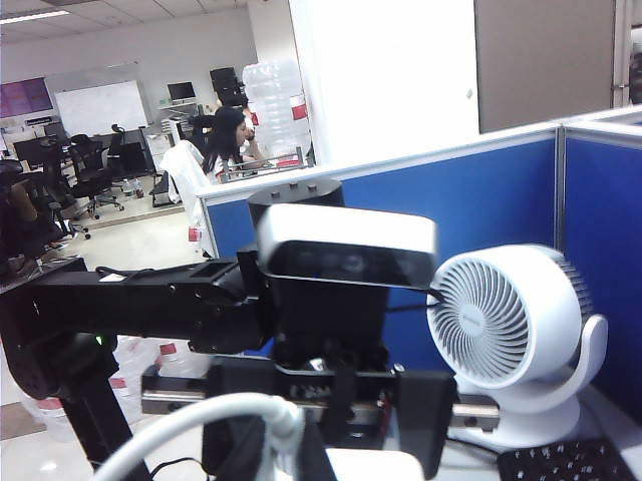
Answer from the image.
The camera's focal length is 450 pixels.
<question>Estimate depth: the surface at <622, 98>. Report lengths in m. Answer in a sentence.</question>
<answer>The surface at <622, 98> sits 1.63 m from the camera.</answer>
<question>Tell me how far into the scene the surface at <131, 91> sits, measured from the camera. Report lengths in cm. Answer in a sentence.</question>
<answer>From the lens, the surface at <131, 91> is about 491 cm away.</answer>
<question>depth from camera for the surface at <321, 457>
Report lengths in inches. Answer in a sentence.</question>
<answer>The z-distance from the camera to the surface at <321, 457> is 3 in.</answer>
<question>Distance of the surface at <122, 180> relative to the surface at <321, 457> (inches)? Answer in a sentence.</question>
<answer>distance from the surface at <321, 457> to the surface at <122, 180> is roughly 212 in</answer>
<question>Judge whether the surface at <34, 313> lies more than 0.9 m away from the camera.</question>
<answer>no</answer>
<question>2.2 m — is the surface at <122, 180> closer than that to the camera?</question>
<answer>no</answer>
